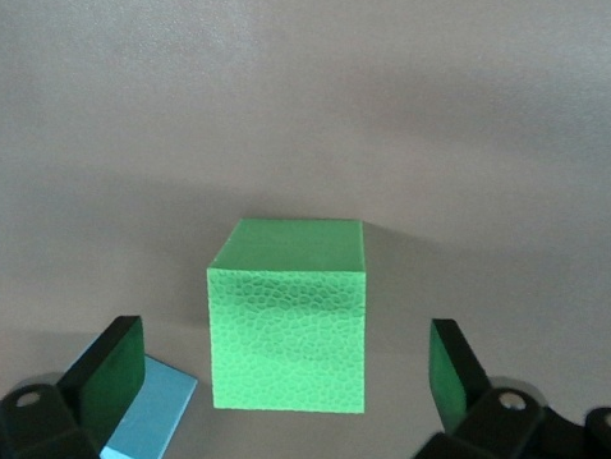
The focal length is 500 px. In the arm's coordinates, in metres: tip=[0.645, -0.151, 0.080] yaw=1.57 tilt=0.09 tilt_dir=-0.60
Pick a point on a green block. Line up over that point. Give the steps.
Green block: at (285, 279)
Where the gripper would land: (293, 313)
Error right in the picture: about -0.002 m
Error up in the picture: about 0.014 m
Picture right, in the arm's axes = (cos(yaw), sin(yaw)) = (cos(1.57), sin(1.57)) = (0.001, 1.000)
Picture up, in the arm's axes = (-sin(yaw), cos(yaw)) = (-1.000, 0.001)
Move = error right * picture right + error up * picture up = -0.002 * (0.001, 1.000) + 0.014 * (-1.000, 0.001) = (-0.014, -0.002) m
New position = tip + move = (0.645, -0.151) + (-0.014, -0.002) = (0.631, -0.153) m
Distance to move = sqrt((-0.014)^2 + (-0.002)^2) = 0.014 m
Lined up already (within 0.02 m)? 0.014 < 0.02, so yes
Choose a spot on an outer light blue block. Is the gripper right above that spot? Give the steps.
Outer light blue block: at (141, 439)
Where the gripper would land: (293, 313)
Error right in the picture: about -0.072 m
Error up in the picture: about -0.068 m
Picture right, in the arm's axes = (cos(yaw), sin(yaw)) = (cos(1.57), sin(1.57)) = (0.001, 1.000)
Picture up, in the arm's axes = (-sin(yaw), cos(yaw)) = (-1.000, 0.001)
Move = error right * picture right + error up * picture up = -0.072 * (0.001, 1.000) + (-0.068) * (-1.000, 0.001) = (0.068, -0.072) m
New position = tip + move = (0.645, -0.151) + (0.068, -0.072) = (0.713, -0.223) m
Distance to move = sqrt(0.068^2 + (-0.072)^2) = 0.099 m
Lined up (within 0.02 m)? 0.099 >= 0.02, so no
